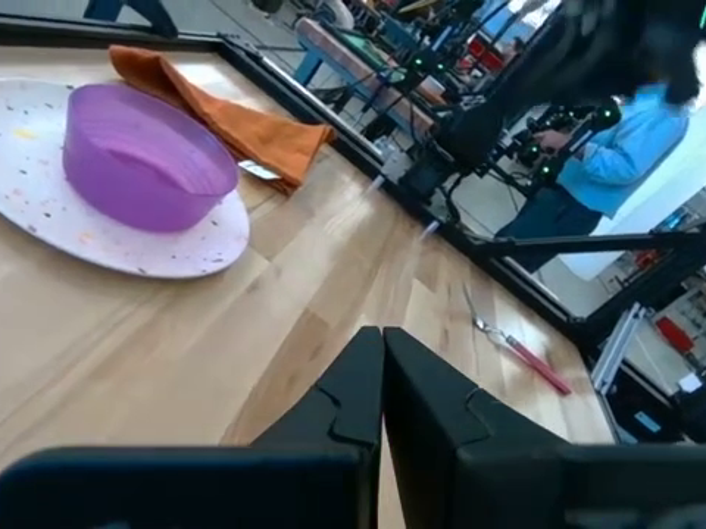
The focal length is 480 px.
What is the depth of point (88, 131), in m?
0.335
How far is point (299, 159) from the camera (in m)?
0.558
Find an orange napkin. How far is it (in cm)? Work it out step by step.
Position in the image: (265, 138)
Edge pixels: (129, 83), (311, 161)
Span in pixels = sqrt((311 - 129)^2 + (161 - 83)^2) = 198 px
Real span ≈ 20.8 cm
Distance = focal length * real span / span in pixels = 480 * 20.8 / 198 = 50.4 cm
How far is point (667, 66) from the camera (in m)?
0.404
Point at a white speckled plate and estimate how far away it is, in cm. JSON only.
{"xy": [5, 119], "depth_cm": 30.5}
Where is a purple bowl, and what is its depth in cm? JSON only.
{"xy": [125, 169], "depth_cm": 28.2}
